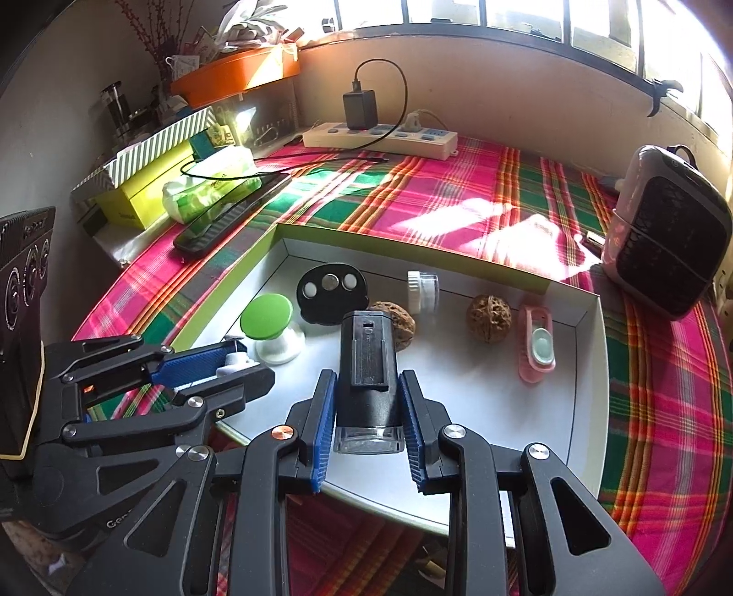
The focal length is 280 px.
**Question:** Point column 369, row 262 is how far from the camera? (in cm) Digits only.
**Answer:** 20.2

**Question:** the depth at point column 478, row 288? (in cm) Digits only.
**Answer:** 17.2

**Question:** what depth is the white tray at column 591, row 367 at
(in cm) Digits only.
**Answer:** 12.2

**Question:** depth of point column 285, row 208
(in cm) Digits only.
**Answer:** 29.2

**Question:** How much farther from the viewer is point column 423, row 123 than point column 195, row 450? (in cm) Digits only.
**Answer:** 31.6

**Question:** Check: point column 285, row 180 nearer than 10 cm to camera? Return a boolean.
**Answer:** false

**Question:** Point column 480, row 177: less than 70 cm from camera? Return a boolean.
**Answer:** true

